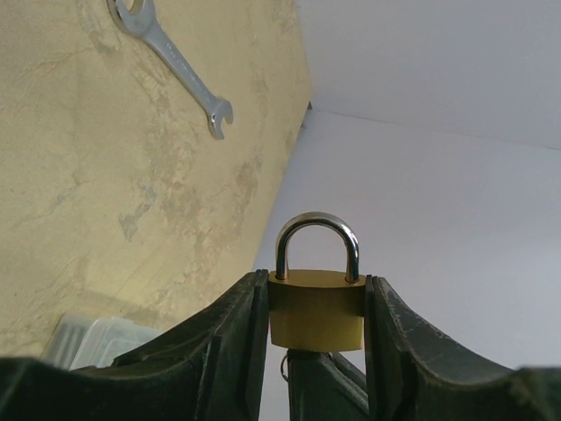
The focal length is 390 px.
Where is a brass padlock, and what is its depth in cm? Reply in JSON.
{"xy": [314, 295], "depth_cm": 14.0}
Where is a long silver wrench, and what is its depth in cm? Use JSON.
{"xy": [136, 20], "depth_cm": 31.2}
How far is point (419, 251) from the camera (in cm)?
74.7
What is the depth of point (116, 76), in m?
0.31
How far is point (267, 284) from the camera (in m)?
0.13
